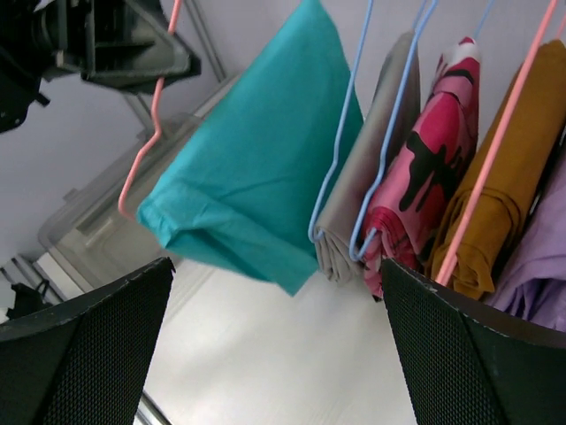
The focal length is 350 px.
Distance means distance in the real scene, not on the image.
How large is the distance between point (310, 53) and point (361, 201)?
0.153m

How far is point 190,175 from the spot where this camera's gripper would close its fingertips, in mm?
177

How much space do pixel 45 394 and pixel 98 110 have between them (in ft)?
2.839

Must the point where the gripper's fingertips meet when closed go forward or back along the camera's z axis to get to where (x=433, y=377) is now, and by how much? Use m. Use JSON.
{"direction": "back", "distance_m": 0.051}

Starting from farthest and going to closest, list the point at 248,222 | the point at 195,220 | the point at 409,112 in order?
1. the point at 409,112
2. the point at 248,222
3. the point at 195,220

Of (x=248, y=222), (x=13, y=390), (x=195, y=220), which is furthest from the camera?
(x=248, y=222)

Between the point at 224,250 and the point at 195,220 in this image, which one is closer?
the point at 195,220

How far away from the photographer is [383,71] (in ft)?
1.310

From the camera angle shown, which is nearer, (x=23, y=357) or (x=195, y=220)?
(x=23, y=357)

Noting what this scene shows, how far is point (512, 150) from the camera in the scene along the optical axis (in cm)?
27.7

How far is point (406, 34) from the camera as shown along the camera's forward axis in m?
0.401

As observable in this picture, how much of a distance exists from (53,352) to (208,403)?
51.3 centimetres

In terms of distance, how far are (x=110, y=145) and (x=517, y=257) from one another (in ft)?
2.857

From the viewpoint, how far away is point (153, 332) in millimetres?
127

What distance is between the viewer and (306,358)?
52.1 centimetres

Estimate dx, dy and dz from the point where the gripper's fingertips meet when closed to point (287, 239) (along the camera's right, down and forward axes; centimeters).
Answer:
(0.9, 0.6, 22.7)

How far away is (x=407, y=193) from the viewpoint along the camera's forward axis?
0.315 meters

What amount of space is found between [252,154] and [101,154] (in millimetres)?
668

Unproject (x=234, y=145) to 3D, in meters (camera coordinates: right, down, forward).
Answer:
(-0.044, -0.064, 0.316)

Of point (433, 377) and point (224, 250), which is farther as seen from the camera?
point (224, 250)

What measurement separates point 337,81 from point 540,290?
266mm

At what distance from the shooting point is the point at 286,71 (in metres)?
0.327

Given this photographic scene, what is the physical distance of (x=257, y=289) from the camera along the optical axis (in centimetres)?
60.9

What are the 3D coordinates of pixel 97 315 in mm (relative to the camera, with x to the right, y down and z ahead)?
(-48, 26, 89)

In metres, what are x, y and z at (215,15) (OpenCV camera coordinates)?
(-0.176, -0.521, 0.896)

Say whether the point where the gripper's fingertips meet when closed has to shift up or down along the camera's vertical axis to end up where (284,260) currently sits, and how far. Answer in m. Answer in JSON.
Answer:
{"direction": "down", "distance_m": 0.030}

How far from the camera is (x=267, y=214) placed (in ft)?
1.157
